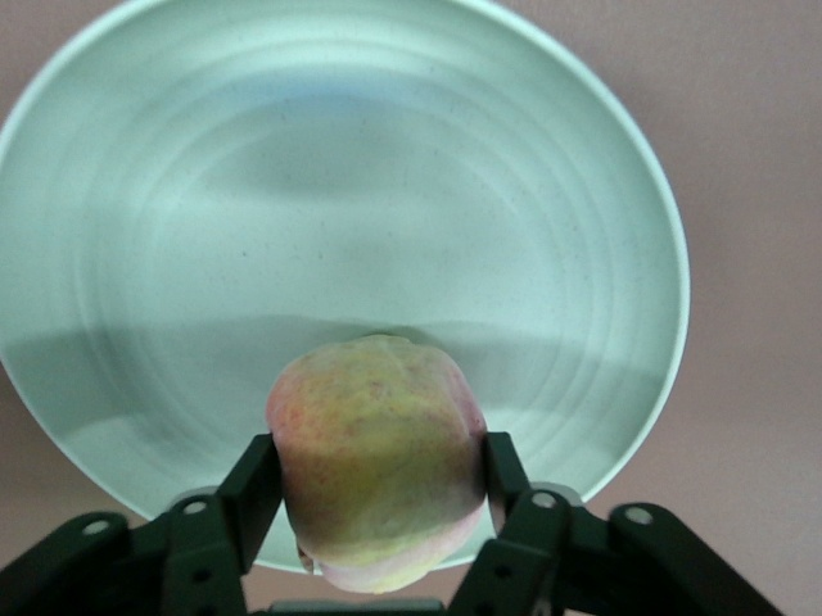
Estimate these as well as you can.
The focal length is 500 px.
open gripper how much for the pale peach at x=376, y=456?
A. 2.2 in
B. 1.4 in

A

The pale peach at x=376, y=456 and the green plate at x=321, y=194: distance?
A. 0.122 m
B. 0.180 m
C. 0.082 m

C

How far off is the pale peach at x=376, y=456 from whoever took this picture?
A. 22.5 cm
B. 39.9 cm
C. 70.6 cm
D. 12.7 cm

D

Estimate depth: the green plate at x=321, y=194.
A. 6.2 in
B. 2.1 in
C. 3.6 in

A

